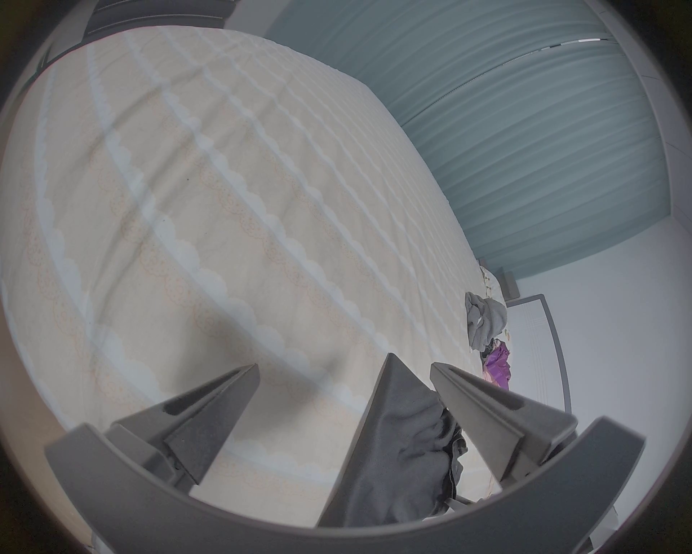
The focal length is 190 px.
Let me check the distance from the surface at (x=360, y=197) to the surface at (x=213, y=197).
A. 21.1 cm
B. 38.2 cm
A
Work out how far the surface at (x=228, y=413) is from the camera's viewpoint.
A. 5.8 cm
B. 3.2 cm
A
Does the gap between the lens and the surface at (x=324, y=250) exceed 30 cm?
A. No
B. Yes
A
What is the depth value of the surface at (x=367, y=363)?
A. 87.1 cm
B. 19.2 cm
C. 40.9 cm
B
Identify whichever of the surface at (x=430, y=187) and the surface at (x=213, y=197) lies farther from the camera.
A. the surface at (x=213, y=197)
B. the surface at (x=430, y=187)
B
